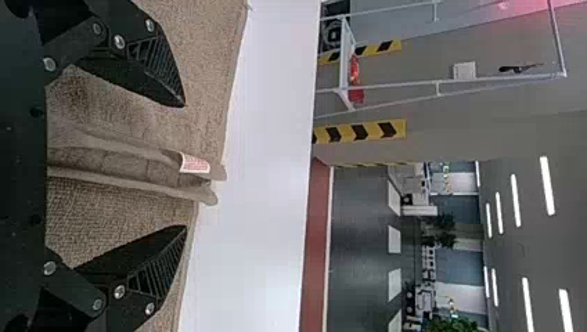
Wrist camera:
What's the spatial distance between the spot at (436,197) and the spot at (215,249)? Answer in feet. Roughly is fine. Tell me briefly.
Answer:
My estimate is 45 ft.
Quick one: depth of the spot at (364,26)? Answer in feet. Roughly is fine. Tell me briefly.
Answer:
7 ft.
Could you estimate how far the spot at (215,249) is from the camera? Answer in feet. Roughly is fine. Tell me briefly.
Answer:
1 ft.
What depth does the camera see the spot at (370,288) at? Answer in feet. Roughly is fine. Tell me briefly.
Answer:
The camera is 15 ft from the spot at (370,288).
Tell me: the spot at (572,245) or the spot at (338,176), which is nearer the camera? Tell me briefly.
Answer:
The spot at (338,176), I think.
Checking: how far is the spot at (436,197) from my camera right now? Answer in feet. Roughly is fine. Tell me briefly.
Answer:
41 ft or so.
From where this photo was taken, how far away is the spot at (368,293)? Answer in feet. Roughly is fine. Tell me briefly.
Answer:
It's roughly 14 ft from the lens.
